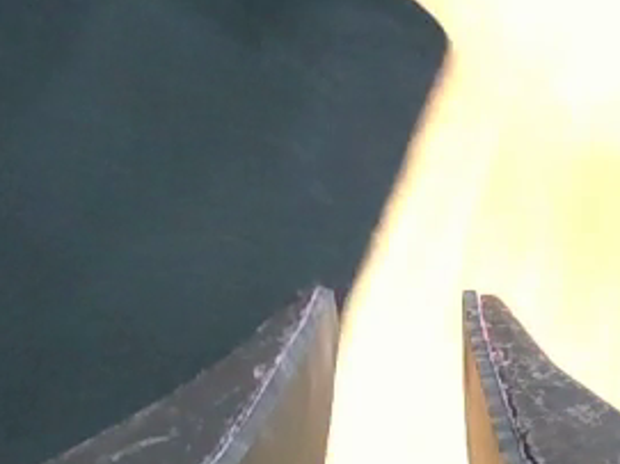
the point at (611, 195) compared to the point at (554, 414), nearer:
the point at (554, 414)
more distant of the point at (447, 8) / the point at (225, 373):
the point at (447, 8)
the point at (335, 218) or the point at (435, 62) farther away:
the point at (435, 62)
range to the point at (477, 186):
367 mm
